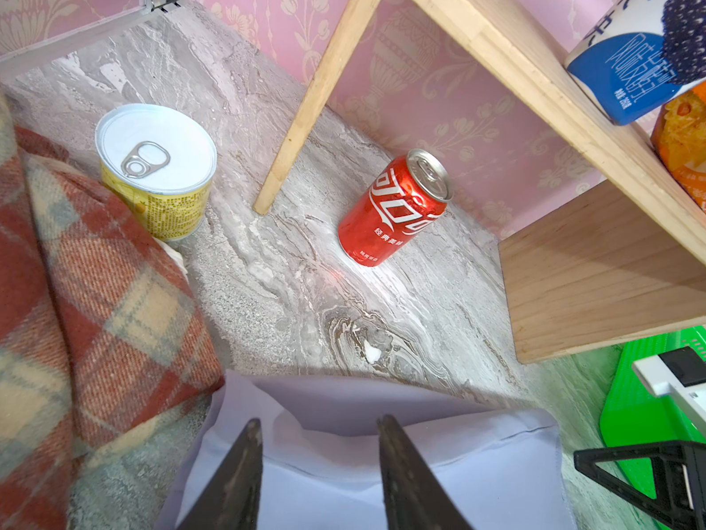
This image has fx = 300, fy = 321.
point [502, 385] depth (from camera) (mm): 384
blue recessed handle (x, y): no blue recessed handle in view
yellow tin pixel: [157, 169]
